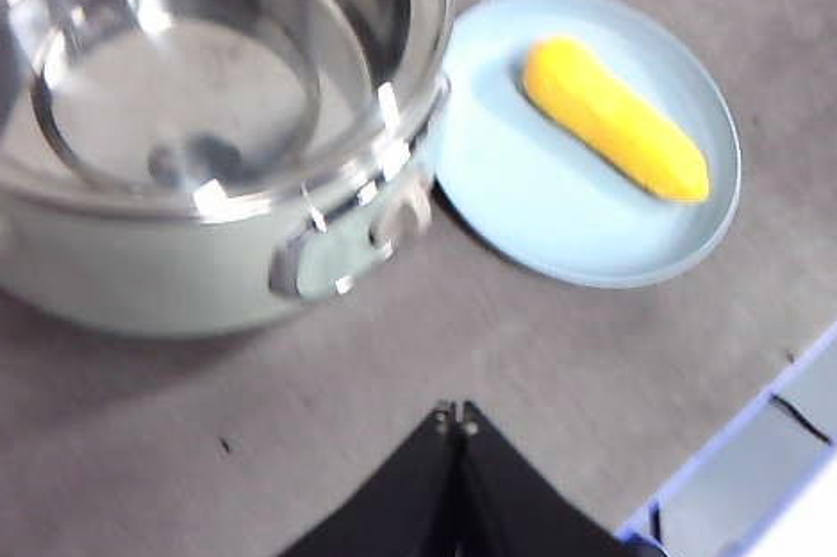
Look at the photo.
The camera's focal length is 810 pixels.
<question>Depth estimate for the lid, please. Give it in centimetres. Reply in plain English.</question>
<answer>Somewhere near 43.7cm.</answer>
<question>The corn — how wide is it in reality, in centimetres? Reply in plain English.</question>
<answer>Just about 4.1cm.</answer>
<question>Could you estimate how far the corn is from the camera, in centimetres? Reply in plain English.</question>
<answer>It's roughly 47.0cm from the lens.</answer>
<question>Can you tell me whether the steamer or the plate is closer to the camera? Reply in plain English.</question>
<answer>The steamer is nearer the lens.</answer>
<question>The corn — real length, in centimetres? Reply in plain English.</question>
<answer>Probably 13.7cm.</answer>
